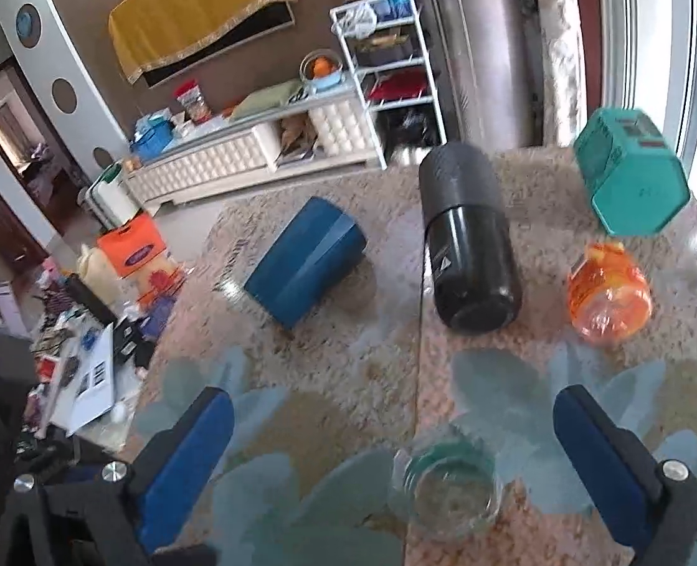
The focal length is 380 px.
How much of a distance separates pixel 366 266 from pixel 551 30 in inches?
49.37

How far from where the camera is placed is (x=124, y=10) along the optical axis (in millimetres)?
1448

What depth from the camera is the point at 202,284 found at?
474 mm

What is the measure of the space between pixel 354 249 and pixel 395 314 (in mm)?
76

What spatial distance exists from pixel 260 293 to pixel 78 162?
3.279 metres

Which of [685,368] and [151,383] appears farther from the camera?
[151,383]

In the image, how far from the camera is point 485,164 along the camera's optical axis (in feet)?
1.092

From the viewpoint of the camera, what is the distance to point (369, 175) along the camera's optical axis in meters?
0.496

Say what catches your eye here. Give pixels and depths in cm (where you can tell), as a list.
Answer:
- clear cup (453, 489)
- teal hexagonal container (630, 180): 25.2 cm
- black bottle (471, 255): 26.7 cm
- dark blue tumbler (309, 271): 35.0 cm
- orange cup (609, 296): 21.4 cm

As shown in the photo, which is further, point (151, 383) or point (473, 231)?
point (151, 383)

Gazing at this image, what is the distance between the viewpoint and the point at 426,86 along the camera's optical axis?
1446 millimetres

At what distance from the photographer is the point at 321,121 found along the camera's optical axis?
172.5cm

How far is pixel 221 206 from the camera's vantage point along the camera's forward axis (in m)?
2.157

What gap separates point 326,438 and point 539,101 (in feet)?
5.274

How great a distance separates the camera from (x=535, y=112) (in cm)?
141.1

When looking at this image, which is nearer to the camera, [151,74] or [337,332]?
[337,332]

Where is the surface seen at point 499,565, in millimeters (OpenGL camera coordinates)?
(91, -185, -184)

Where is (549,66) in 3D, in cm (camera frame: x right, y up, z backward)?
(71.9, 81.1, -111.1)
